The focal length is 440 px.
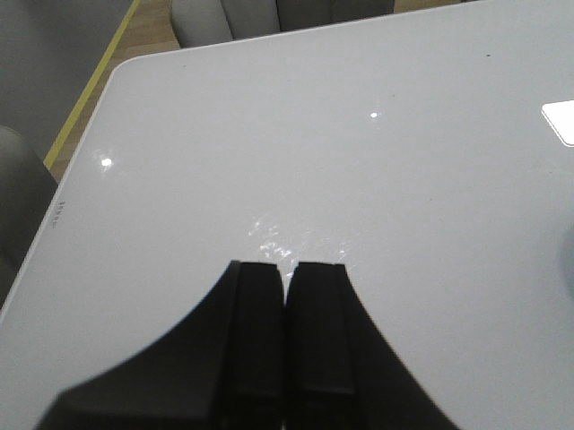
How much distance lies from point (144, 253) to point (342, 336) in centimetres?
45.5

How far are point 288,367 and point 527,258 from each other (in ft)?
1.339

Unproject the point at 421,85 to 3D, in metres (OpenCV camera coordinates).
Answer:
(0.192, -0.158, 0.636)

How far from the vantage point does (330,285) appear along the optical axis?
10.4 centimetres

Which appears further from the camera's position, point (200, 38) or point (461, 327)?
point (200, 38)

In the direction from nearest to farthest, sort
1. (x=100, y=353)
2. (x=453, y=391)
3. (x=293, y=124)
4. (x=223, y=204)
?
(x=453, y=391) → (x=100, y=353) → (x=223, y=204) → (x=293, y=124)

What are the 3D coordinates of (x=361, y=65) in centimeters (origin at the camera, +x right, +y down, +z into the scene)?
(11.7, -20.5, 69.8)

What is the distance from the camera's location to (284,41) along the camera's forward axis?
2.611 ft

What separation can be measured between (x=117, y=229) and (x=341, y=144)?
0.299m

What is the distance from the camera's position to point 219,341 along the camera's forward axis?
0.077 metres

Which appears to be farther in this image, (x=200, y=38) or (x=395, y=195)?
(x=200, y=38)

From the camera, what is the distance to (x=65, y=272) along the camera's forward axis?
502 mm

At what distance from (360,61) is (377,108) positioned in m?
0.134

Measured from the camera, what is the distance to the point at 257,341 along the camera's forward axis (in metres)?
0.083

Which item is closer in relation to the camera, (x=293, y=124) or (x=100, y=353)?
(x=100, y=353)

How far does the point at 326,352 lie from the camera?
0.260 ft

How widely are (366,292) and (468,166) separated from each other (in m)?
0.206

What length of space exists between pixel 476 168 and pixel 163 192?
38.2 cm

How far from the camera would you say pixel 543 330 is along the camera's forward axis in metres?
0.370

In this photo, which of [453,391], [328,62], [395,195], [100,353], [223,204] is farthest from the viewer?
[328,62]

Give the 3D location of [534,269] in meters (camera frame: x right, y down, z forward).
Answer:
(0.227, 0.068, 0.409)

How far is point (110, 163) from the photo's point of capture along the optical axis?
628 millimetres

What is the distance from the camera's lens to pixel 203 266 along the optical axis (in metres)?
0.475
